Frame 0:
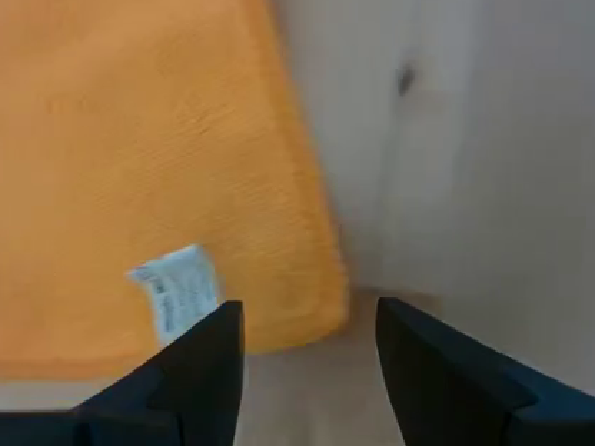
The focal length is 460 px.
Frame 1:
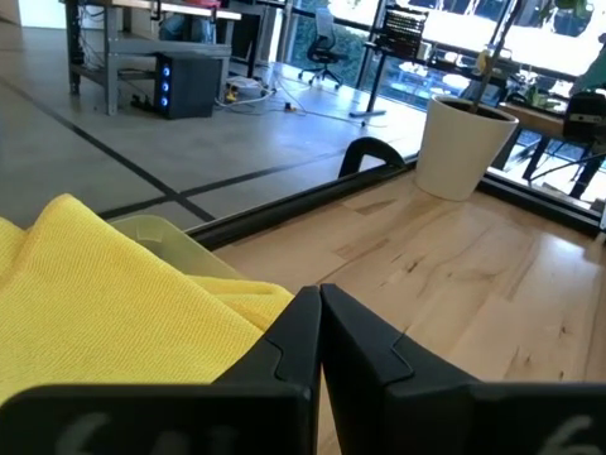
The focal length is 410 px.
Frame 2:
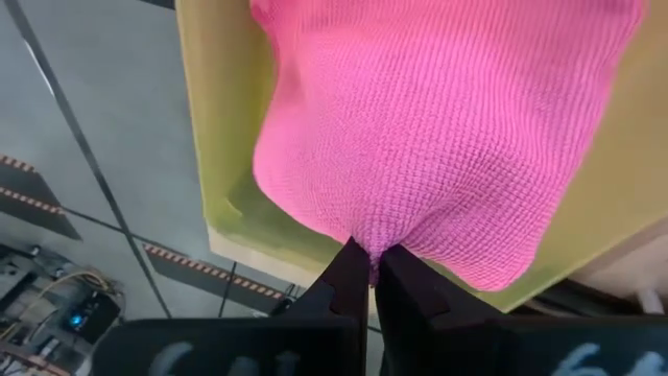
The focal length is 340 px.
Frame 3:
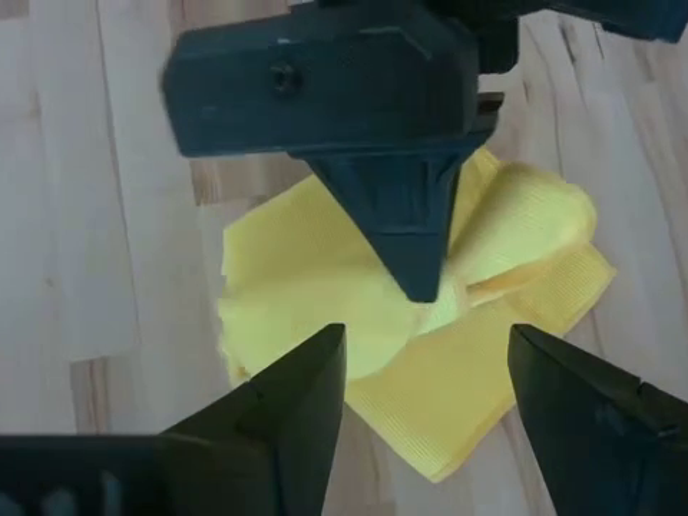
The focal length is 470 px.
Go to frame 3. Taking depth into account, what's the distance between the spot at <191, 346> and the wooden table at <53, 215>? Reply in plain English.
Estimated: 11.9 cm.
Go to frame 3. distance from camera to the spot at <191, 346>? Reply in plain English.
Maybe 28.5 cm.
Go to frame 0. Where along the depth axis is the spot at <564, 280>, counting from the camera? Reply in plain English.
Roughly 10.8 cm from the viewpoint.
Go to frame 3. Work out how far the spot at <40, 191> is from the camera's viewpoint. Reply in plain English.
It's about 30.3 cm away.
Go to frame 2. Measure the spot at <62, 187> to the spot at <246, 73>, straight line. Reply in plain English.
Best guess: 276.8 cm.
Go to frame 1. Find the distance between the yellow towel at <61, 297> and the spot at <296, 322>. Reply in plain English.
It's about 16.4 cm.
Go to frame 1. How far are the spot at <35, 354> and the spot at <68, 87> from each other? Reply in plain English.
Somewhere around 411.2 cm.
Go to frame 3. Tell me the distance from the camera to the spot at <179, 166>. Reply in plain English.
It's 30.0 cm away.
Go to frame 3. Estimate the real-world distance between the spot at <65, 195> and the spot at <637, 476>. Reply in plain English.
Straight line: 33.0 cm.
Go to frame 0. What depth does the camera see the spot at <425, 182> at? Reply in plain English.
11.1 cm, roughly.
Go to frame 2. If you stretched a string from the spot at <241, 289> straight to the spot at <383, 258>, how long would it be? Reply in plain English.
About 274.6 cm, straight-line.
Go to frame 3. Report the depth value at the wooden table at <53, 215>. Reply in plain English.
I'd estimate 30.1 cm.
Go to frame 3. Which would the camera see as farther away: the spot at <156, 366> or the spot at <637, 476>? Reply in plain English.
The spot at <156, 366> is further.
